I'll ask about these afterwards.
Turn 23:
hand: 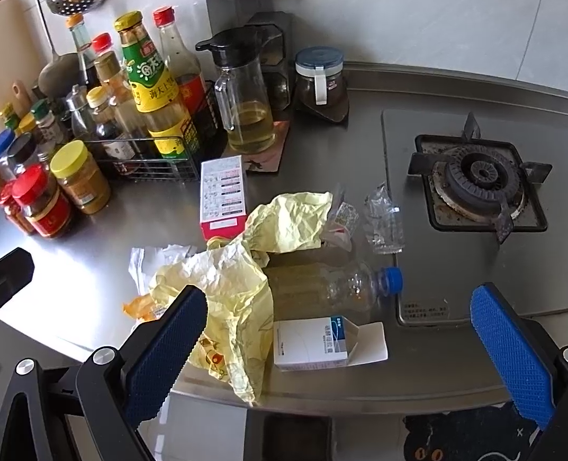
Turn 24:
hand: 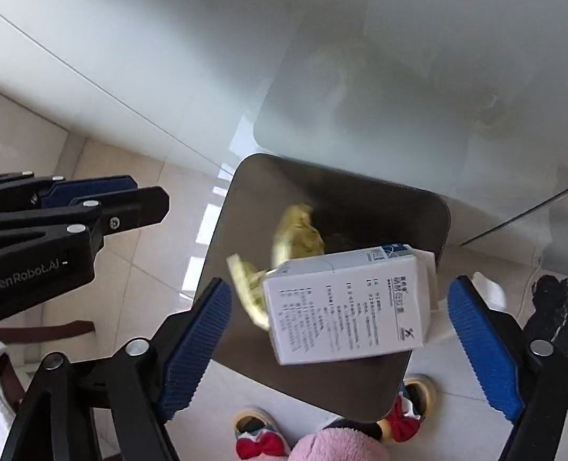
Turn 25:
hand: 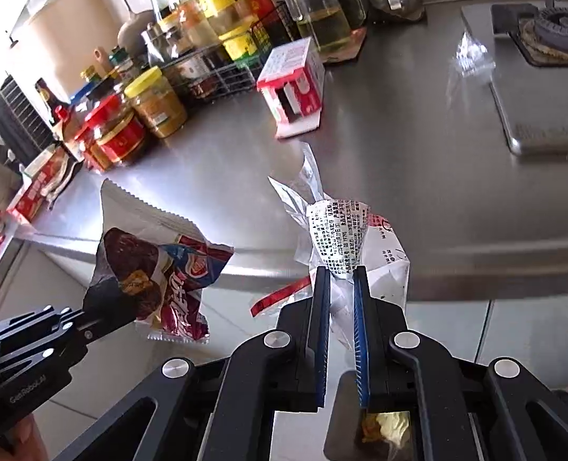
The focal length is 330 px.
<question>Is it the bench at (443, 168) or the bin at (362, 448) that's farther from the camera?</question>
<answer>the bin</answer>
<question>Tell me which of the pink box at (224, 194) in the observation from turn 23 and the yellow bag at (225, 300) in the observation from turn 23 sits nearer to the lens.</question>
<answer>the yellow bag</answer>
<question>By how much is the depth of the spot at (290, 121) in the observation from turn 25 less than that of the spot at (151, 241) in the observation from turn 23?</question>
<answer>93 mm</answer>
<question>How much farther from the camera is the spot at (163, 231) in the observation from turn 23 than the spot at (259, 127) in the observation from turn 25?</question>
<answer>70 mm</answer>
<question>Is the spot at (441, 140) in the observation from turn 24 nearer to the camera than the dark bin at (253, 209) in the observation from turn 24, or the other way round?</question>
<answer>the spot at (441, 140) in the observation from turn 24</answer>
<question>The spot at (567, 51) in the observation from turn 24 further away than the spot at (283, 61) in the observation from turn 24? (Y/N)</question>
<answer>N</answer>
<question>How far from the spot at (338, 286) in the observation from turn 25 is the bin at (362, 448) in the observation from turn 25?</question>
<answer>roughly 663 mm</answer>
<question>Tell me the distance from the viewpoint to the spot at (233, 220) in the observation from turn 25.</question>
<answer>roughly 292 mm</answer>
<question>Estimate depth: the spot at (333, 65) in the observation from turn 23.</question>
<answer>roughly 490 mm</answer>
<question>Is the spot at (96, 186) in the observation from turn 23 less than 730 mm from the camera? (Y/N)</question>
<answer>Y</answer>
